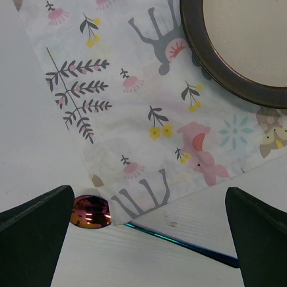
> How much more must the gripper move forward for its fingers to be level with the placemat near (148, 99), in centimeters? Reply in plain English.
The along-axis distance from the fingertips to the placemat near (148, 99) works out to 15.9 centimeters.
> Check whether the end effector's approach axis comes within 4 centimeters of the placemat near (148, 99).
Nope.
